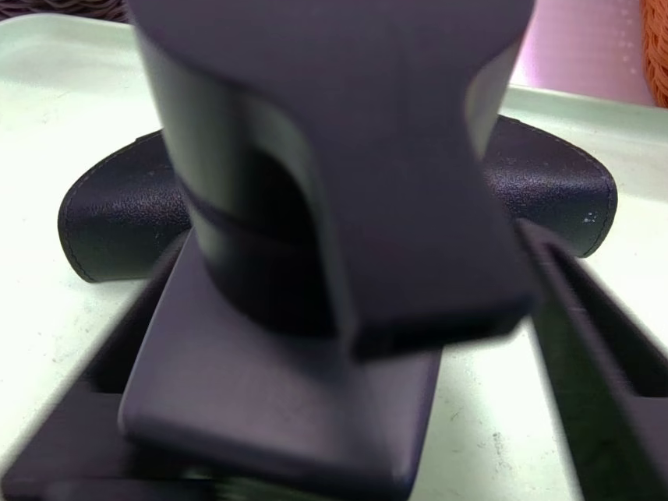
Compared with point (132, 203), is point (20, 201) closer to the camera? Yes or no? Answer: No
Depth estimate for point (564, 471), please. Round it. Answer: From the viewpoint of this photo, point (564, 471) is 0.15 metres away.
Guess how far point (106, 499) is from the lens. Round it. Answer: Point (106, 499) has a depth from the camera of 0.06 metres.
